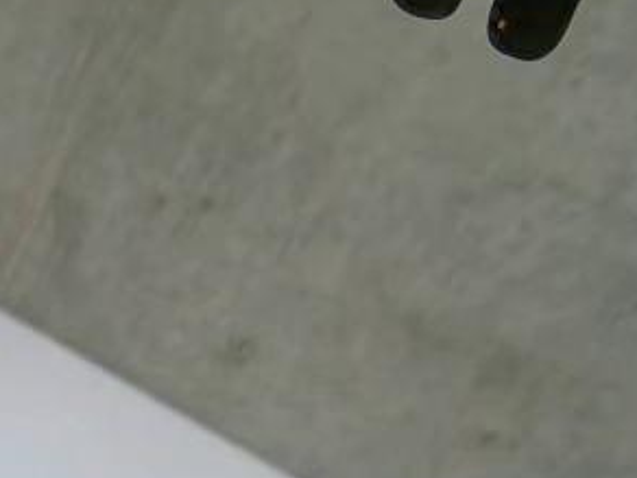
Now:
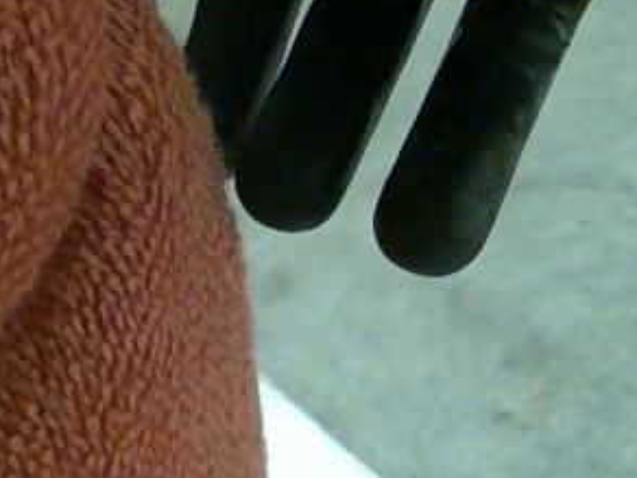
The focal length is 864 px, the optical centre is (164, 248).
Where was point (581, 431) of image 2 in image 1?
[569, 437]
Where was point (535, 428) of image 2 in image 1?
[524, 444]
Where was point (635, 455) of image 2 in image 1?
[629, 450]
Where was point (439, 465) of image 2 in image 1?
out of view
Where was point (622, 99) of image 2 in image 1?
[529, 100]
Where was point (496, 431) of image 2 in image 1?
[485, 454]
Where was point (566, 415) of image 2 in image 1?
[551, 424]
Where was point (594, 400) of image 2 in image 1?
[575, 403]
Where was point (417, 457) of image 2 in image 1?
out of view
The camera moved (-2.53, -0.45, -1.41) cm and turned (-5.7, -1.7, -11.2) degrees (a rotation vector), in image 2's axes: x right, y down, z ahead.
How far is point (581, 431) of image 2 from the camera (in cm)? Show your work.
Same point in image 1: (569, 437)
Lens distortion: small
Corrected for the turn = (569, 437) rotated by (5.7, 1.7, 11.2) degrees = (556, 427)
Shift in x = 556 - 581 = -25 px
Pixels from centre = 556 - 164 = 392 px
Depth = (focal length · move right - pixels from centre · move ahead) / shift = (864 · (-2.53) - 392 · (-1.41)) / (-25) = (-2185.92 - (-552.72)) / (-25) = -1633.2 / (-25) = 65.3 cm
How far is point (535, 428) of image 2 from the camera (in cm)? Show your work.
Same point in image 1: (524, 444)
Lens distortion: small
Corrected for the turn = (524, 444) rotated by (5.7, 1.7, 11.2) degrees = (510, 425)
Shift in x = 510 - 535 = -25 px
Pixels from centre = 510 - 164 = 346 px
Depth = (focal length · move right - pixels from centre · move ahead) / shift = (864 · (-2.53) - 346 · (-1.41)) / (-25) = (-2185.92 - (-487.86)) / (-25) = -1698.06 / (-25) = 67.9 cm
